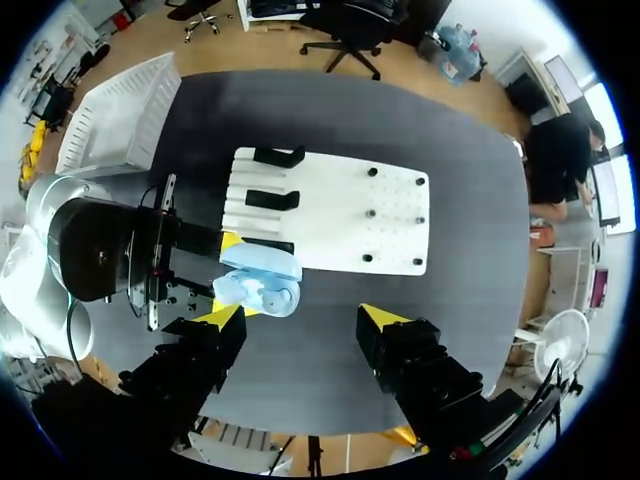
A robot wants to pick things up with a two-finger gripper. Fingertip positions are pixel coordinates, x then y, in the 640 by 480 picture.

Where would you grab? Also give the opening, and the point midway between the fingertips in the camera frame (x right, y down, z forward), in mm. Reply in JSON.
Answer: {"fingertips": [[271, 218], [275, 187]], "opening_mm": 42, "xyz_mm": [-44, -39, 269]}

